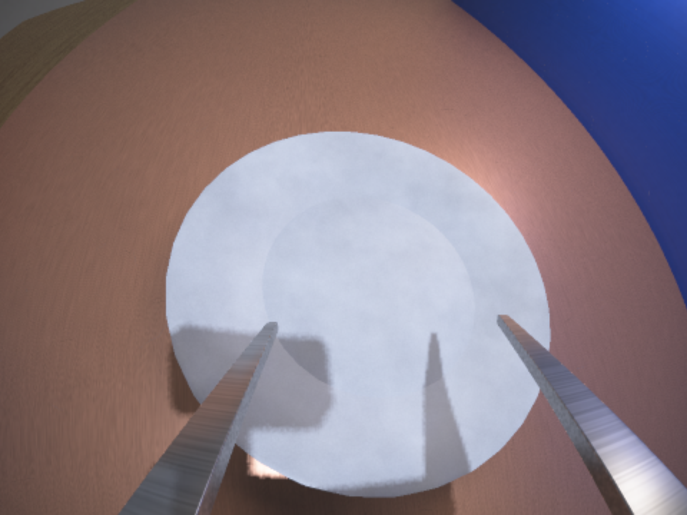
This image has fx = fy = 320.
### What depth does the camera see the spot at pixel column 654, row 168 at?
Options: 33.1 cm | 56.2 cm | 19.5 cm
33.1 cm

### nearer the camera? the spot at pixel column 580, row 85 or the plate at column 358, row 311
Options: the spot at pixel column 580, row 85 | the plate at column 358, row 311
the plate at column 358, row 311

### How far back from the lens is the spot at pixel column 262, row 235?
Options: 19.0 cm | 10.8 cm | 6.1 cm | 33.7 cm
19.0 cm

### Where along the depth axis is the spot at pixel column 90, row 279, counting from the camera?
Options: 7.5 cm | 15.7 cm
15.7 cm

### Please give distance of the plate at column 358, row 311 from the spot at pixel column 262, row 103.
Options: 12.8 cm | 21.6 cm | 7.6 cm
21.6 cm

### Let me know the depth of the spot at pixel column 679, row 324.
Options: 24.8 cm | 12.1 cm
24.8 cm

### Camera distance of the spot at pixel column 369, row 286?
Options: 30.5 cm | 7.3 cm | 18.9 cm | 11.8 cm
18.9 cm

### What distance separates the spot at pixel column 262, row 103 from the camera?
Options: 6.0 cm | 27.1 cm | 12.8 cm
27.1 cm

